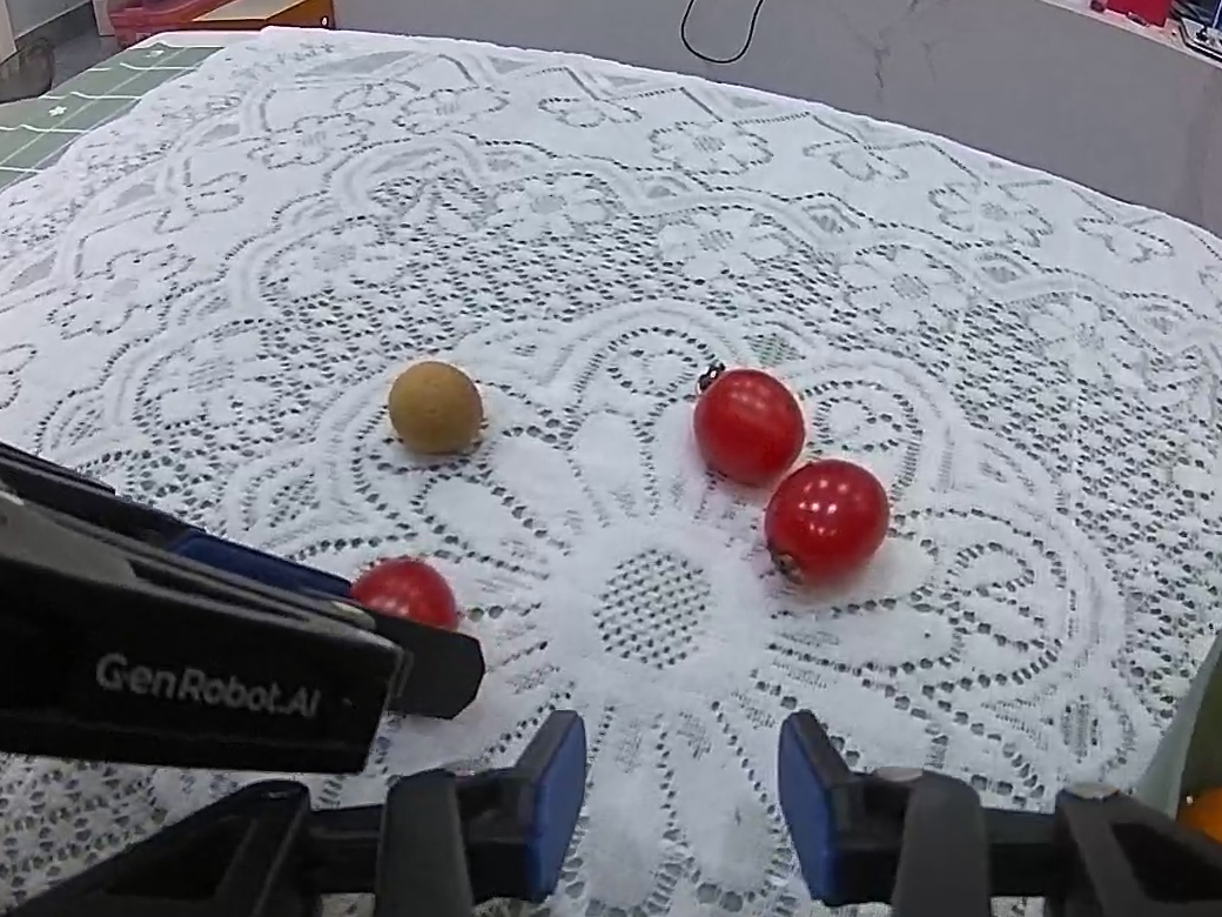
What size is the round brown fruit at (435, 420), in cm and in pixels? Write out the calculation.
True size ≈ 2.7 cm
Edges: (435, 361), (435, 454)
Size in the image = 454 − 361 = 93 px
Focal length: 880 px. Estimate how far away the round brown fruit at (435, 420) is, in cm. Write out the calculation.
Distance from the camera = focal length × true size / size in the image = 880 × 2.7 / 93 = 25.5 cm
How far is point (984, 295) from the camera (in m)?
0.332
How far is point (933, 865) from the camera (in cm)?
7.8
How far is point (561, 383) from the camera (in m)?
0.278
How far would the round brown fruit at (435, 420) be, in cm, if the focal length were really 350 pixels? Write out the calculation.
Distance from the camera = focal length × true size / size in the image = 350 × 2.7 / 93 = 10.2 cm
